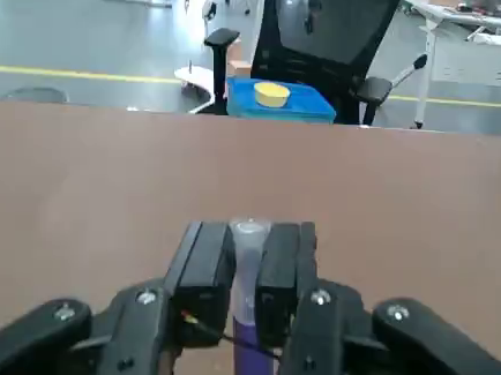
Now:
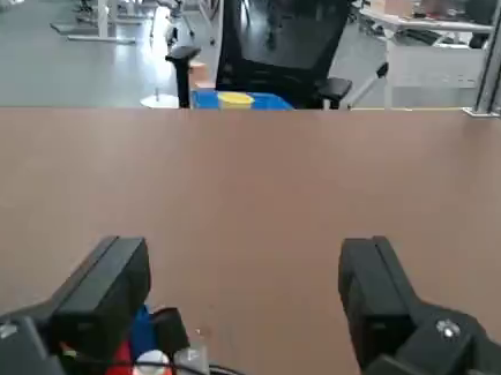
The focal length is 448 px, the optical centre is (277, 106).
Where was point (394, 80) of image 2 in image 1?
[432, 73]
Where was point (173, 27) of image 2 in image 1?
[212, 2]
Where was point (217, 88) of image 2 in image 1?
[253, 74]
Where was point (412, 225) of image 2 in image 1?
[455, 282]
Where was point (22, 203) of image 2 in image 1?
[69, 224]
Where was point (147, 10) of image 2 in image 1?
out of view
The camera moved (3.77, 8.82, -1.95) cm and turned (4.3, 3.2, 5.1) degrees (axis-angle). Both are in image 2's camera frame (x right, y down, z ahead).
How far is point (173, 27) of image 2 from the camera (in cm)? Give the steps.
Same point in image 1: (212, 2)
Lens distortion: small
With the camera's turn undone = (212, 2) rotated by (-4.3, -3.2, -5.1) degrees = (180, 43)
Parallax in y = 43 − 27 = 16 px
Pixels from centre = 43 − 106 = -63 px
Depth = (focal length × move down − pixels from centre × move ahead) ÷ parallax = (448 × 8.82 − (-63) × (-1.95)) ÷ 16 = (3951.36 − 122.85) ÷ 16 = 3828.51 ÷ 16 = 239.3 cm
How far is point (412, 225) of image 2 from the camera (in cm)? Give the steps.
Same point in image 1: (455, 282)
Lens distortion: small
With the camera's turn undone = (455, 282) rotated by (-4.3, -3.2, -5.1) degrees = (448, 302)
Parallax in y = 302 − 225 = 77 px
Pixels from centre = 302 − 106 = 196 px
Depth = (focal length × move down − pixels from centre × move ahead) ÷ parallax = (448 × 8.82 − 196 × (-1.95)) ÷ 77 = (3951.36 − (-382.2)) ÷ 77 = 4333.56 ÷ 77 = 56.3 cm
